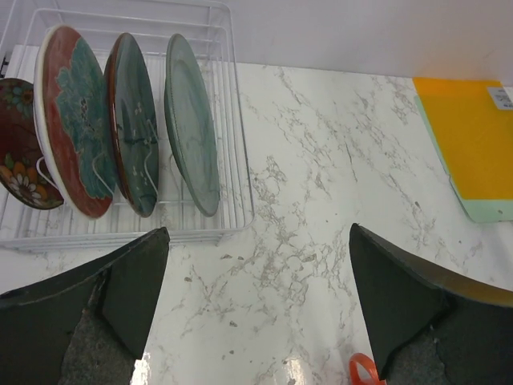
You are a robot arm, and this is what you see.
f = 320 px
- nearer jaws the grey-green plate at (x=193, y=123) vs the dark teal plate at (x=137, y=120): the grey-green plate
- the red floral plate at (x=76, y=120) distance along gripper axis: 8.8 in
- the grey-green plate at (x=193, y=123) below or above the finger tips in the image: above
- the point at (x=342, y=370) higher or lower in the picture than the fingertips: lower
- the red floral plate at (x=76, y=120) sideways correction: 8.6 in to the left
